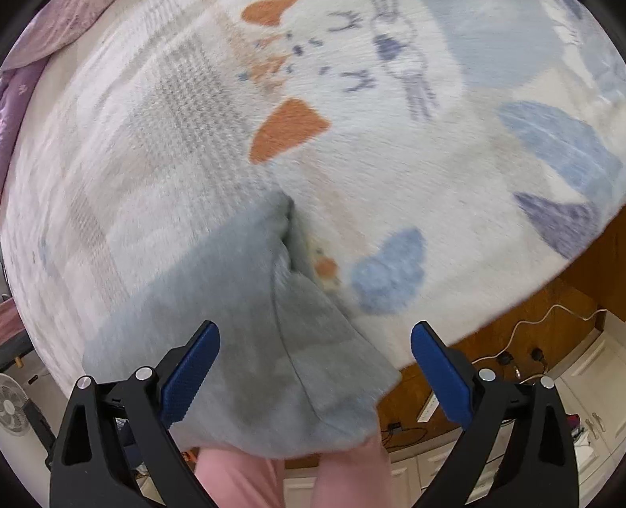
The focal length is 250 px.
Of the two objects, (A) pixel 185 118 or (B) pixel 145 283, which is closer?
(A) pixel 185 118

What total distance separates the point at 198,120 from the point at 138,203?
106mm

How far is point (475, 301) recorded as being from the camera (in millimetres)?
188

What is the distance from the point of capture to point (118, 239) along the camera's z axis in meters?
0.213

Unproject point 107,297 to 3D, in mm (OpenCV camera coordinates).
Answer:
(-267, 55, 234)

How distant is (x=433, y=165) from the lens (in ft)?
0.543

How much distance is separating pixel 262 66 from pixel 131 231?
0.205 meters

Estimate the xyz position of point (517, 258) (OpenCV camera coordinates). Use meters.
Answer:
(0.190, 0.003, 0.170)

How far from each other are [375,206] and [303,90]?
0.108 m

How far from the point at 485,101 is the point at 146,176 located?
320 mm

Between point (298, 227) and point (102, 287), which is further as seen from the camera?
point (102, 287)

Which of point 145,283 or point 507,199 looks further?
point 145,283

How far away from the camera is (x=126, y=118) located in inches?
6.84

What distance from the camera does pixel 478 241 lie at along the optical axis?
174 mm

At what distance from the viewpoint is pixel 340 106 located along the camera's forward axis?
16.4 cm

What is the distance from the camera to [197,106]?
0.164 metres

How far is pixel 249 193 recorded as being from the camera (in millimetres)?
184

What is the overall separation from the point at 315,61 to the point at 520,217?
21.9cm

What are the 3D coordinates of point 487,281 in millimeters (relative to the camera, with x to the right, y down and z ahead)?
(158, 25, 181)

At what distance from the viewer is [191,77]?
15.7 centimetres

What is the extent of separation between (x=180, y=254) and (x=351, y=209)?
0.515 ft
